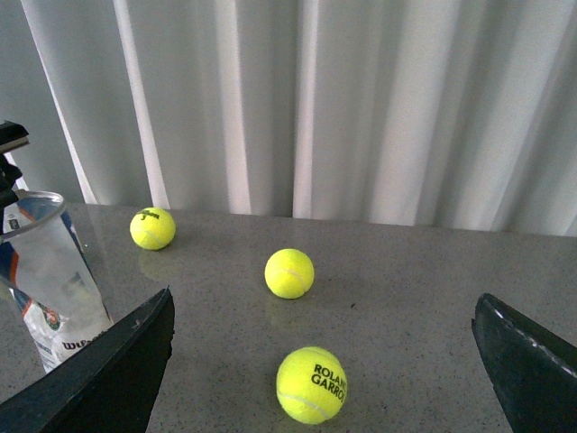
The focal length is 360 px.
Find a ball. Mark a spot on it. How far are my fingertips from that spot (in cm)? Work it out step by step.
Where the fingertips would meet: at (317, 301), depth ≈ 10.0 cm
Ball: at (311, 379), depth ≈ 31.2 cm
Ahead = object depth - fingertip depth = 31.2 - 10.0 = 21.2 cm
Right of the fingertips ≈ 1.2 cm
Down from the fingertips ≈ 11.5 cm
Distance = √(ahead² + right² + down²) = √(21.2² + 1.2² + 11.5²) = 24.1 cm
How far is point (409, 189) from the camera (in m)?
0.651
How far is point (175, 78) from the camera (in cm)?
59.8
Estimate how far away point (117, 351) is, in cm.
7.4
